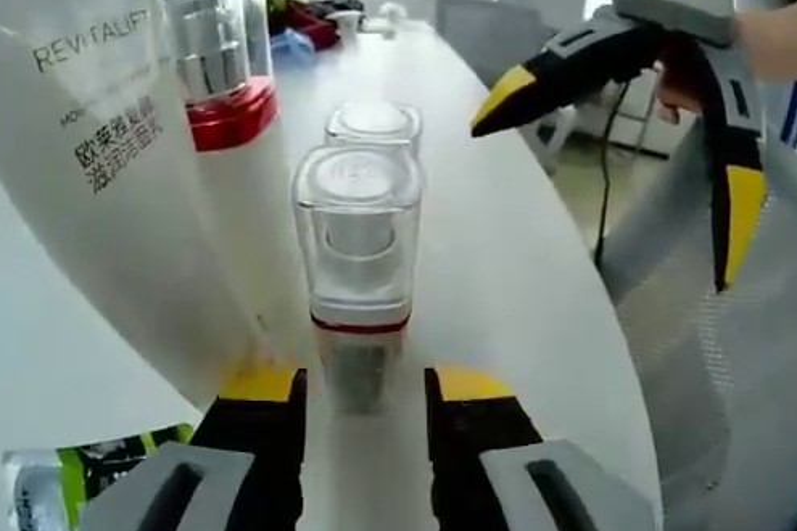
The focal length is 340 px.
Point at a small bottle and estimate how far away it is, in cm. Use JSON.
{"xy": [356, 193], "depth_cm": 6.8}
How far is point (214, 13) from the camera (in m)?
0.079
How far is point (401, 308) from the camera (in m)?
0.082
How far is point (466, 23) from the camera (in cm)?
114.7
